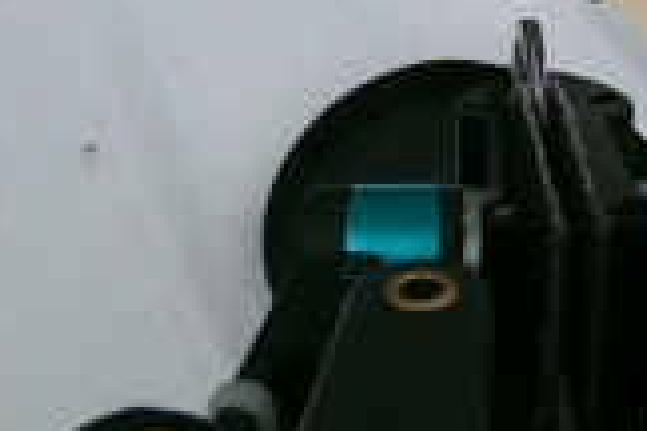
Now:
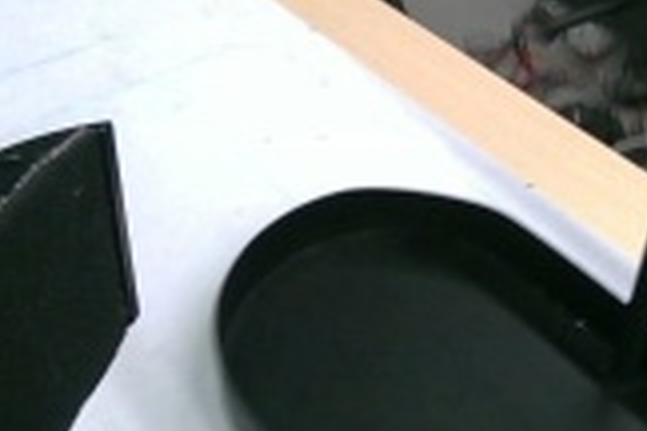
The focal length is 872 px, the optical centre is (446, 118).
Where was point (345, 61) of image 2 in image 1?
out of view
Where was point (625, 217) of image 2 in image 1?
out of view
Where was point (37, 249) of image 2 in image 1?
on the gripper
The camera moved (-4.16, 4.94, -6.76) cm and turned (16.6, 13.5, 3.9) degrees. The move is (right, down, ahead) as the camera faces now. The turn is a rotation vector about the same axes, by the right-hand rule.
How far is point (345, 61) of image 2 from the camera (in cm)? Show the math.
Match in image 1: out of view, so can't triangulate
Depth ~ 55.9 cm
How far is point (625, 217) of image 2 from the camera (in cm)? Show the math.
Match in image 1: out of view, so can't triangulate
Depth ~ 49.0 cm
